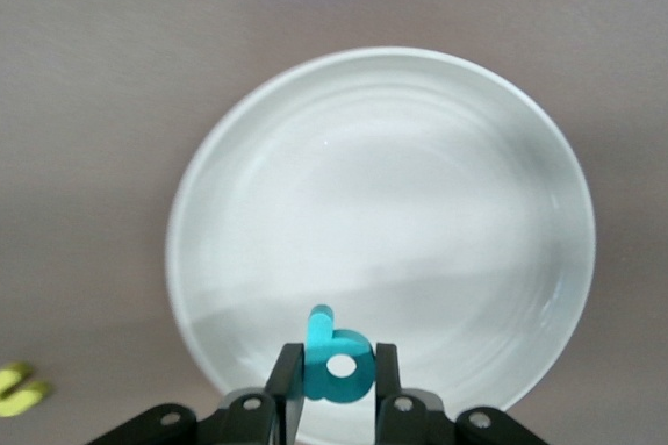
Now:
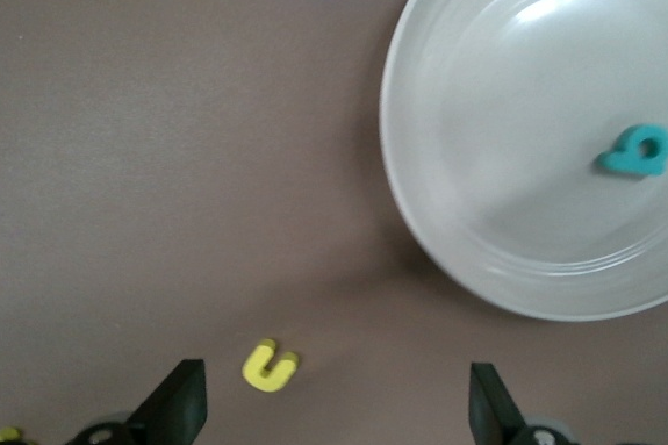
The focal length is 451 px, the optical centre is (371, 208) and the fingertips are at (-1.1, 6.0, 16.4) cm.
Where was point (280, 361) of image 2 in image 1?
[25, 388]
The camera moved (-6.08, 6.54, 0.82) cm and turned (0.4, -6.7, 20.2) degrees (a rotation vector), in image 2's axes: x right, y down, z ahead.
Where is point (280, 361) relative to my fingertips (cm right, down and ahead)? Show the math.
In image 1: (25, 388)
Lens distortion: small
With the camera's turn undone = (25, 388) rotated by (-0.4, 6.7, -20.2) degrees = (176, 472)
Parallax in y = 472 - 361 = 111 px
Pixels from centre = 472 - 208 = 264 px
Depth = (focal length * move down - pixels from centre * move ahead) / parallax = (451 * 6.54 - 264 * 0.82) / 111 = (2949.54 - 216.48) / 111 = 2733.06 / 111 = 24.6 cm
Right of the camera = (x - centre x) * depth / focal length = (280 - 371) * 24.6 / 451 = -5.0 cm
Down from the camera = (y - centre y) * depth / focal length = (361 - 208) * 24.6 / 451 = 8.3 cm
From the fingertips = (right, down, depth) - fingertips = (-5.0, 8.3, 24.6) - (-1.1, 6.0, 16.4) = (-3.9, 2.3, 8.2) cm
Would closing now pinch that exact spot? no
